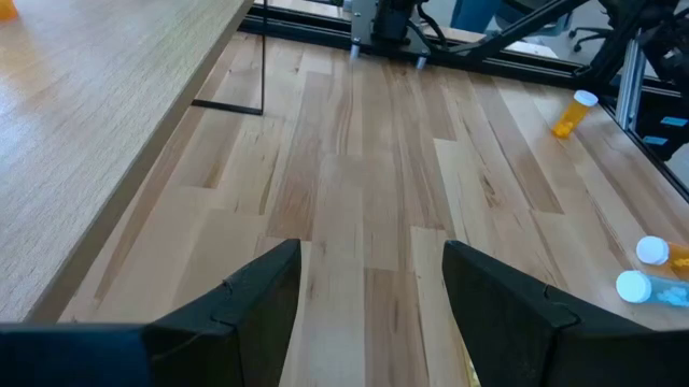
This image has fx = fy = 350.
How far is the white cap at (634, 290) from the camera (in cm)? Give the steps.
Physical span ≈ 2.6 cm
Edge pixels: (634, 271), (634, 302)
Span in pixels = 302 - 271 = 31 px
Distance = focal length · physical span / span in pixels = 350 · 2.6 / 31 = 29.4 cm
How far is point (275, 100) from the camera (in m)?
0.420
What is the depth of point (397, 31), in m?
0.531
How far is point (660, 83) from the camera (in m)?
0.607
